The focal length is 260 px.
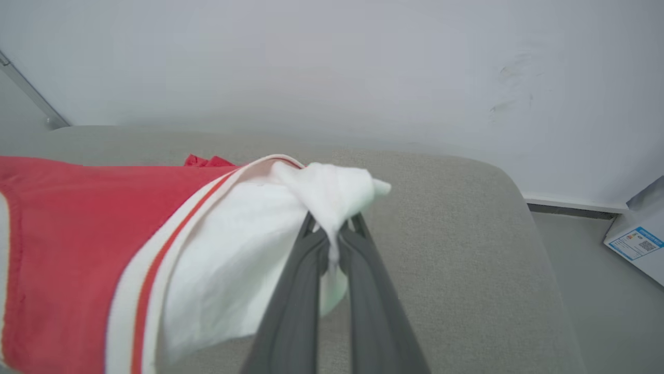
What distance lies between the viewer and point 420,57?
527mm

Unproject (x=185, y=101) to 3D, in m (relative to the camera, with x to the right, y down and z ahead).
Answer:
(-0.409, -0.233, 0.706)

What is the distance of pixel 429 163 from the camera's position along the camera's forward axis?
19.38 inches

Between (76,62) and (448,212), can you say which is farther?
(76,62)

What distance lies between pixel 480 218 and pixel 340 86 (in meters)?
0.414

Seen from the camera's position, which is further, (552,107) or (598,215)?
(598,215)

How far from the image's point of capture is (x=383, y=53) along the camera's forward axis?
53.4 cm

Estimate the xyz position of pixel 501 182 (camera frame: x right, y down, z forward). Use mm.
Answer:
(323, -3, 471)

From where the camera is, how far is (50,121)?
83.7 cm

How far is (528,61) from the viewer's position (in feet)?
1.637

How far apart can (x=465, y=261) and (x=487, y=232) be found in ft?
0.232

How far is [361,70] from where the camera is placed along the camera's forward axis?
56.7 cm

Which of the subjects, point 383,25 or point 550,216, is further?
point 550,216

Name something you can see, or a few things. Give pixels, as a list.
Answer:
- blue label (635,242)

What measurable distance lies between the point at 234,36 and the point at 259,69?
8.5 cm

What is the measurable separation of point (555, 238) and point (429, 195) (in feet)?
2.081

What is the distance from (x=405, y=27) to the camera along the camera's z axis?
1.612 feet

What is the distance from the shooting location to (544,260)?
370 mm
